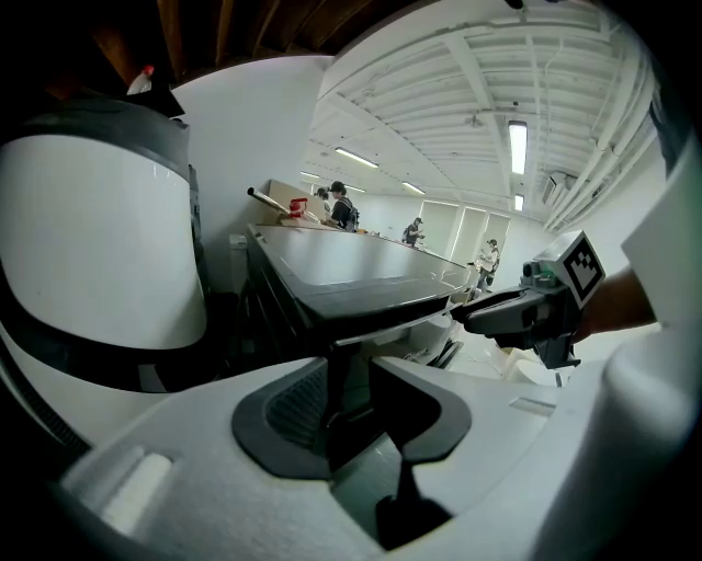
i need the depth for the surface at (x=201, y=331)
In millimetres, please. Somewhere near 258 millimetres.
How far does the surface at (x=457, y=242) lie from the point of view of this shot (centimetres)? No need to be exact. Roughly 529 centimetres.
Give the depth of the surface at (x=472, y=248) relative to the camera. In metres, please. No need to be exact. The surface at (x=472, y=248) sits about 4.92 metres away.
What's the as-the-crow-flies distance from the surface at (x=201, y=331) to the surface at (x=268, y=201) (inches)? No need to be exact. approx 27 inches
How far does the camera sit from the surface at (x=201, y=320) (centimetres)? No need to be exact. It's 27 centimetres away.
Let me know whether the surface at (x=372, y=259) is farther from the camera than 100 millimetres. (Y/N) Y
